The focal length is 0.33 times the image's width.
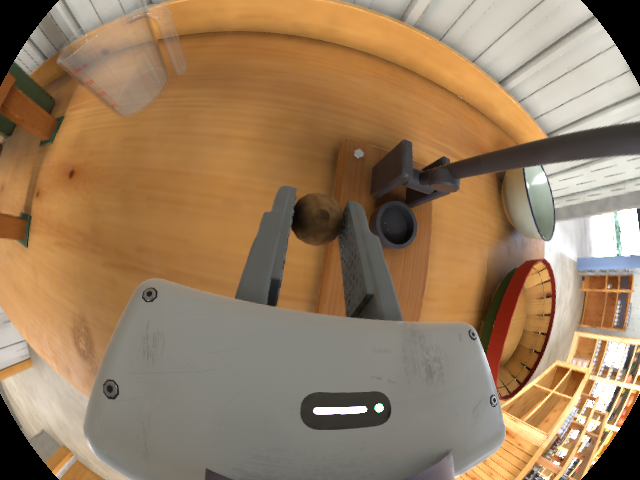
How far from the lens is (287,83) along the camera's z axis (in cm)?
22.2

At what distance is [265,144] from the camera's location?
0.692 ft

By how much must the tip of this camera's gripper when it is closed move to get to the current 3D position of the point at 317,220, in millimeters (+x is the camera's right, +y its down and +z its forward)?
(0, 18, -29)

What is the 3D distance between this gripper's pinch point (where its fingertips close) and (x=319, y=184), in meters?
0.081

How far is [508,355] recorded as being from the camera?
0.259 m

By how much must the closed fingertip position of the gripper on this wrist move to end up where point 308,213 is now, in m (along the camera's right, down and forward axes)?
(-0.005, 0.014, -0.029)

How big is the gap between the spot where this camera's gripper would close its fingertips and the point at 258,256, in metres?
0.080

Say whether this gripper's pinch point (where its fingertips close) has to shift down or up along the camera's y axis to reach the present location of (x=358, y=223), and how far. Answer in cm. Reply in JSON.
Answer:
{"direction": "down", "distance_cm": 1.9}

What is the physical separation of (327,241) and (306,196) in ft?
0.094

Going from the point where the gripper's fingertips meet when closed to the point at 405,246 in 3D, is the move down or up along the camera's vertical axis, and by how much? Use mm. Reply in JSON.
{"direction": "down", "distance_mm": 34}

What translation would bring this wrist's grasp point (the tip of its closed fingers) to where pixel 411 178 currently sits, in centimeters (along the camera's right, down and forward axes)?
(7.4, -2.1, 1.1)

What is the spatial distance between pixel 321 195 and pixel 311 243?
0.093 feet

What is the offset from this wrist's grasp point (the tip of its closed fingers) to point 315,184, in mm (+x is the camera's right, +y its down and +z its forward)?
(-4, -30, 74)

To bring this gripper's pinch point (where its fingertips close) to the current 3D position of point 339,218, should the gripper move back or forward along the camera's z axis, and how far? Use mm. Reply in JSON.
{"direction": "back", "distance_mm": 24}

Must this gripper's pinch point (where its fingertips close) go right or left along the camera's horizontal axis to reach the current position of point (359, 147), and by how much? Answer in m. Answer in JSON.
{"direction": "right", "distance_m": 0.043}

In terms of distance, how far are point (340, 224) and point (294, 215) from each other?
1.05 inches

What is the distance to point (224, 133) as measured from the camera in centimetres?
20.3

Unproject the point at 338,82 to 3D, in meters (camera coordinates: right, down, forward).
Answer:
(0.025, -0.214, 0.235)

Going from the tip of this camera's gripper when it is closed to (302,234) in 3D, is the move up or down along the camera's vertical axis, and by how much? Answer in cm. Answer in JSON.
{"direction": "down", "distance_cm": 2.5}

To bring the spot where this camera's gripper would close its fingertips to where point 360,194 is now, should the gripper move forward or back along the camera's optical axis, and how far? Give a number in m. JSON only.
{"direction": "forward", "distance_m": 0.061}
